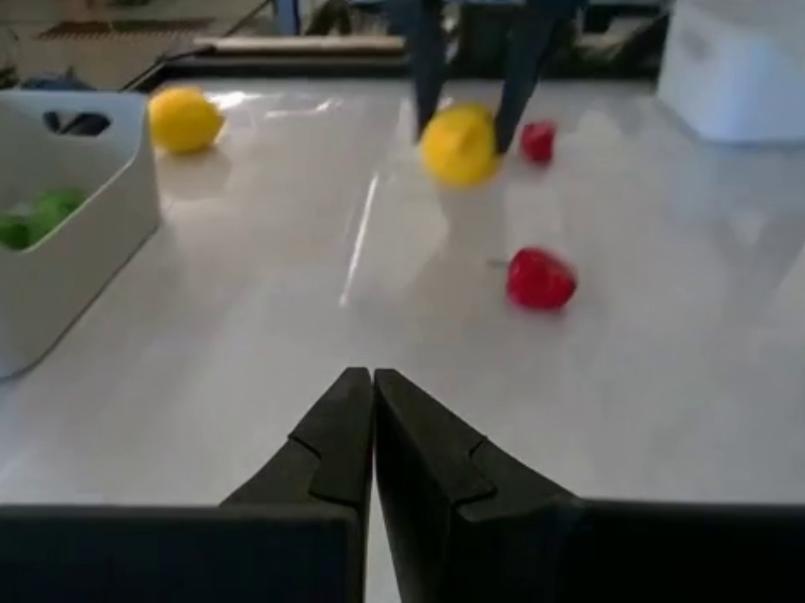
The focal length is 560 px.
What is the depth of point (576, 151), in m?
0.438
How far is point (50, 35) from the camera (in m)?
4.030
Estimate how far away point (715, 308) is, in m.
0.287
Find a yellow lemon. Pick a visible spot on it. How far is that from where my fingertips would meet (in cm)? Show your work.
Where the fingertips would meet: at (376, 397), depth ≈ 11.0 cm
Yellow lemon: at (458, 146), depth ≈ 29.6 cm
Forward = object depth - fingertip depth = 29.6 - 11.0 = 18.6 cm
Right of the fingertips ≈ 6.2 cm
Down from the fingertips ≈ -10.2 cm
Distance = √(forward² + right² + down²) = √(18.6² + 6.2² + (-10.2)²) = 22.1 cm
